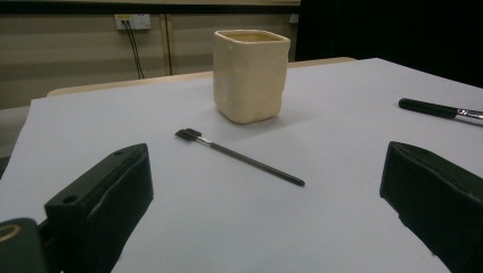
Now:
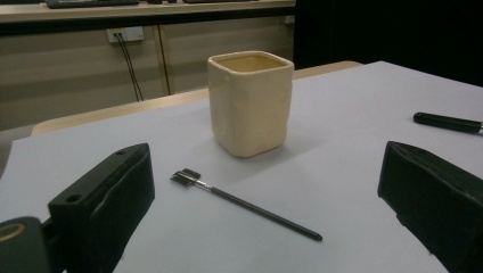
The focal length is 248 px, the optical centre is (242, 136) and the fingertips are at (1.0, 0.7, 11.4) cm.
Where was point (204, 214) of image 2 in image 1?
[204, 162]
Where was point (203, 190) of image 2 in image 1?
[203, 145]
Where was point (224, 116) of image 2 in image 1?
[226, 84]
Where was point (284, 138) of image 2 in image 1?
[278, 109]
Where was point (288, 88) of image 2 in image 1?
[284, 61]
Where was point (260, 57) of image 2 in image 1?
[260, 35]
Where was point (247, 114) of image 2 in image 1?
[246, 80]
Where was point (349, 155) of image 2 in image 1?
[336, 128]
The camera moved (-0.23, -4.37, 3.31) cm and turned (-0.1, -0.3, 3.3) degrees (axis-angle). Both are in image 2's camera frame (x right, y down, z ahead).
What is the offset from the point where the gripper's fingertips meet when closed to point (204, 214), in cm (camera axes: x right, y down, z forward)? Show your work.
Same point in image 1: (204, 162)
Lens distortion: small
With the camera's turn undone = (204, 162) rotated by (0.1, 0.3, -3.3) degrees = (207, 164)
Disparity in y = 164 - 214 = -50 px
Pixels from centre = 164 - 136 = 28 px
Depth = (focal length * move down - pixels from centre * move ahead) / disparity = (248 * (-4.37) - 28 * 3.31) / (-50) = (-1083.76 - 92.68) / (-50) = -1176.44 / (-50) = 23.5 cm
Right of the camera = (x - centre x) * depth / focal length = (204 - 242) * 23.5 / 248 = -3.6 cm
Down from the camera = (y - centre y) * depth / focal length = (214 - 136) * 23.5 / 248 = 7.4 cm
From the fingertips = (right, down, depth) - fingertips = (-3.6, 7.4, 23.5) - (1.0, 0.7, 11.4) = (-4.6, 6.7, 12.1) cm
Is that point where the fingertips would close? no
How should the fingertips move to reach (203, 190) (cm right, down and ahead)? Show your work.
Same point in image 1: (203, 145)
Lens distortion: small
With the camera's turn undone = (203, 145) rotated by (0.1, 0.3, -3.3) degrees = (205, 147)
Disparity in y = 147 - 190 = -43 px
Pixels from centre = 147 - 136 = 11 px
Depth = (focal length * move down - pixels from centre * move ahead) / disparity = (248 * (-4.37) - 11 * 3.31) / (-43) = (-1083.76 - 36.41) / (-43) = -1120.17 / (-43) = 26.1 cm
Right of the camera = (x - centre x) * depth / focal length = (203 - 242) * 26.1 / 248 = -4.1 cm
Down from the camera = (y - centre y) * depth / focal length = (190 - 136) * 26.1 / 248 = 5.7 cm
From the fingertips = (right, down, depth) - fingertips = (-4.1, 5.7, 26.1) - (1.0, 0.7, 11.4) = (-5.1, 5.0, 14.7) cm
Is that point where the fingertips would close? no
